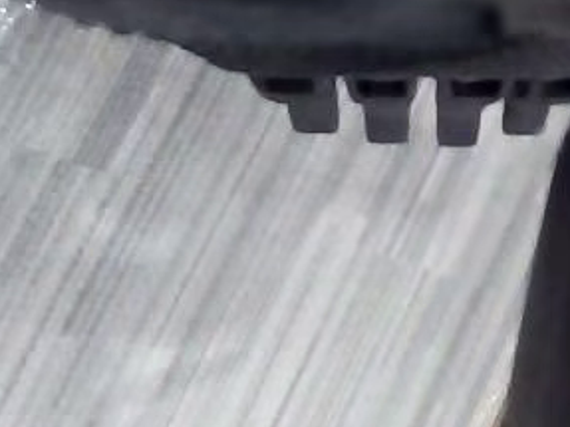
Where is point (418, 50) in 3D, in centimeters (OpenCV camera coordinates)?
(1.4, -1.7, 6.2)

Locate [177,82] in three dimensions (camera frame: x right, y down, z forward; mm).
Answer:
(-115, -146, 713)

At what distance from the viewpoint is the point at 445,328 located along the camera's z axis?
1048 mm

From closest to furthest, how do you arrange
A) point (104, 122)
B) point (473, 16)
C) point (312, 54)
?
1. point (473, 16)
2. point (312, 54)
3. point (104, 122)

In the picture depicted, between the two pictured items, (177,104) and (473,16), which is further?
(177,104)

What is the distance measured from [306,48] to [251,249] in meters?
0.77

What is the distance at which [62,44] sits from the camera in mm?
660

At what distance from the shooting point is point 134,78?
0.69 m

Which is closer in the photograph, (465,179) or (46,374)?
(46,374)

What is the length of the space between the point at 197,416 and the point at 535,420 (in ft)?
2.91

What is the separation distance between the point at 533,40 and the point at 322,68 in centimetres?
3.6

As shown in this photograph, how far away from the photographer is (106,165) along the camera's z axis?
719mm

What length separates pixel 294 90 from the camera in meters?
0.11

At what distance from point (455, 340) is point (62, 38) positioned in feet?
2.58

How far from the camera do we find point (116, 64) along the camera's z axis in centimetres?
68.3

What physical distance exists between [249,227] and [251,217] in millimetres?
15

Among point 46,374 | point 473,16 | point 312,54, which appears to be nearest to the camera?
point 473,16

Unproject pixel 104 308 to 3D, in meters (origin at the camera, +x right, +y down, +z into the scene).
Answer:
(-0.199, 0.110, 0.782)

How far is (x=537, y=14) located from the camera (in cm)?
4.7

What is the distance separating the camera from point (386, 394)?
1.05m

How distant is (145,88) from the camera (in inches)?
27.65

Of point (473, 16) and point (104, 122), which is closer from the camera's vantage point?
point (473, 16)

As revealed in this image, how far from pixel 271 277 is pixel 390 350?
0.940 ft
